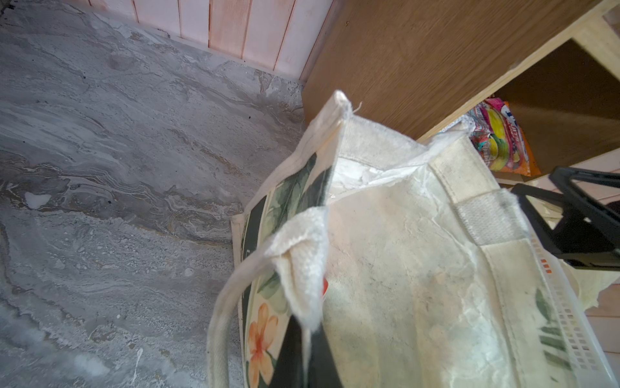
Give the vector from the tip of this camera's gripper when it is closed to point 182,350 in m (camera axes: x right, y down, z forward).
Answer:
(-0.139, 0.111, 0.157)

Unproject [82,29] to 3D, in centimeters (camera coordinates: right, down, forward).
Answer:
(-33.8, -24.5, 33.3)

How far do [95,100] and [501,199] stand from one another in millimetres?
483

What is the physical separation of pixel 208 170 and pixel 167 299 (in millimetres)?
172

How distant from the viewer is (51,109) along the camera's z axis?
0.281 m

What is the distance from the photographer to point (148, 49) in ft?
1.196

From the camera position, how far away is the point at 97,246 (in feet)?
0.826

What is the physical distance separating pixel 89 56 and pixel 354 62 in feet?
1.284

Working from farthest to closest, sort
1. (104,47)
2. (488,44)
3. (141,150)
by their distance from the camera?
1. (104,47)
2. (141,150)
3. (488,44)

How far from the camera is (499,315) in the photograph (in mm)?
184

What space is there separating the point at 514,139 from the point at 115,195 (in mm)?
571

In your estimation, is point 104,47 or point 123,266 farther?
point 104,47

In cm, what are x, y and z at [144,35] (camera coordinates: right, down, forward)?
(-27.1, -26.3, 37.1)

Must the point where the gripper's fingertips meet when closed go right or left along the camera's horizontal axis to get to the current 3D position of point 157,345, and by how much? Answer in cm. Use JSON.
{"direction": "left", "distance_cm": 16.3}

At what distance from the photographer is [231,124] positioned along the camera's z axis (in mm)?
379

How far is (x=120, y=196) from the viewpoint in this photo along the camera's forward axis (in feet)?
0.912

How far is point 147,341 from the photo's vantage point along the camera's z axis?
0.241m

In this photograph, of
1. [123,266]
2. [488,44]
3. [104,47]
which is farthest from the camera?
[104,47]

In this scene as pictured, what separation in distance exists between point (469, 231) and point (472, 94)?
0.339 feet

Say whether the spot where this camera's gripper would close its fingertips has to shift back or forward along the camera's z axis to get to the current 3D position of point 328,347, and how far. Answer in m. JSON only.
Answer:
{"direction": "back", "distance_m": 0.023}

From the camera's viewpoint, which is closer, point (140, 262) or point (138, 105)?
point (140, 262)

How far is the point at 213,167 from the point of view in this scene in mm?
340

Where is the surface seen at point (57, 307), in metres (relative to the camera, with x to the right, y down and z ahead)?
(-0.254, 0.102, 0.223)

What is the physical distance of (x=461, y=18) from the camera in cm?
17.6

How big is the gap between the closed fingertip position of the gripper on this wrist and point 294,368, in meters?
0.033

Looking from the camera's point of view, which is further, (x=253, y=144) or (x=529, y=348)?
(x=253, y=144)

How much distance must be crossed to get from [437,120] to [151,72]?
420 millimetres
